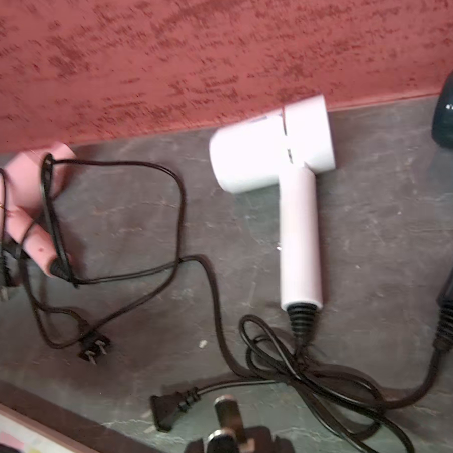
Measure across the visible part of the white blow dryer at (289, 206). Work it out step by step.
Actual span ≈ 18.0 cm
Endpoints: (263, 115), (320, 309)
Apparent span = √((320 - 263)² + (309 - 115)²) = 202 px
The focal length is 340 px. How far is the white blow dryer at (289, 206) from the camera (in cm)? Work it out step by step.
Depth = focal length · actual span / apparent span = 340 · 18.0 / 202 = 30.3 cm
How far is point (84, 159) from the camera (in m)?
0.541
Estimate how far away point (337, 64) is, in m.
0.379
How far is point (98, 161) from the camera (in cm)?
52.2
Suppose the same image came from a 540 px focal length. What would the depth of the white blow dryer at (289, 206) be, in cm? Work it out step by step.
Depth = focal length · actual span / apparent span = 540 · 18.0 / 202 = 48.1 cm
